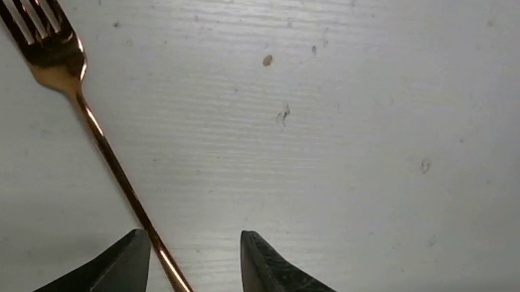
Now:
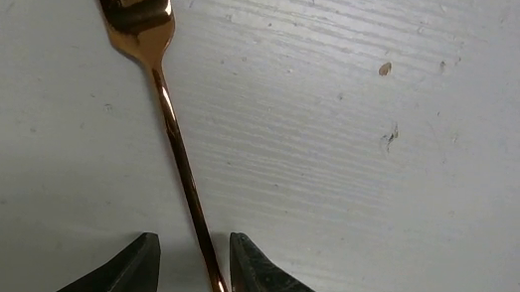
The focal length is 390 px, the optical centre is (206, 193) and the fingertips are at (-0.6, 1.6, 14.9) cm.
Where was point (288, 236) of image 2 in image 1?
[217, 210]
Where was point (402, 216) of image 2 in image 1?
[308, 176]
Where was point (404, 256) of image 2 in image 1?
[317, 208]
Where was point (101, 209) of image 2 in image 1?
[59, 218]
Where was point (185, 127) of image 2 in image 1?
[112, 138]
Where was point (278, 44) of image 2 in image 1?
[175, 56]
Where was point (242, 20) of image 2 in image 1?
[141, 42]
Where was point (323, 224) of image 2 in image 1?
[244, 195]
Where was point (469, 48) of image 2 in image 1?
[332, 31]
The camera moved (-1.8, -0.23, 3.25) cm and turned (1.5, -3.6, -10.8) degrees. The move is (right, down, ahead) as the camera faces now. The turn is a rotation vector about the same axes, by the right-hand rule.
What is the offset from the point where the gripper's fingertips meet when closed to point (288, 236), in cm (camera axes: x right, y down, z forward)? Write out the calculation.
Match in image 1: (217, 210)
Lens distortion: small
With the camera's turn undone = (217, 210) rotated by (-1.5, 3.6, 10.8) degrees = (237, 224)
Disparity in x = 237 - 288 = -51 px
Pixels from centre = 237 - 206 = 31 px
Depth = (focal length · move right - pixels from centre · move ahead) / disparity = (390 · (-1.8) - 31 · 3.25) / (-51) = (-702 - 100.75) / (-51) = -802.75 / (-51) = 15.7 cm
Right of the camera = (x - centre x) · depth / focal length = (288 - 206) · 15.7 / 390 = 3.3 cm
Down from the camera = (y - centre y) · depth / focal length = (236 - 193) · 15.7 / 390 = 1.7 cm
From the fingertips = (right, down, depth) - fingertips = (3.3, 1.7, 15.7) - (-0.6, 1.6, 14.9) = (3.9, 0.1, 0.8) cm
Between the fingers? maybe
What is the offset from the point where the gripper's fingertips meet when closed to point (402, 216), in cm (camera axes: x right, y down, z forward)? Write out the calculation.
Match in image 1: (308, 176)
Lens distortion: small
With the camera's turn undone = (308, 176) rotated by (-1.5, 3.6, 10.8) degrees = (335, 208)
Disparity in x = 335 - 402 = -67 px
Pixels from centre = 335 - 206 = 129 px
Depth = (focal length · move right - pixels from centre · move ahead) / disparity = (390 · (-1.8) - 129 · 3.25) / (-67) = (-702 - 419.25) / (-67) = -1121.25 / (-67) = 16.7 cm
Right of the camera = (x - centre x) · depth / focal length = (402 - 206) · 16.7 / 390 = 8.4 cm
Down from the camera = (y - centre y) · depth / focal length = (216 - 193) · 16.7 / 390 = 1.0 cm
From the fingertips = (right, down, depth) - fingertips = (8.4, 1.0, 16.7) - (-0.6, 1.6, 14.9) = (9.0, -0.6, 1.8) cm
Between the fingers? no
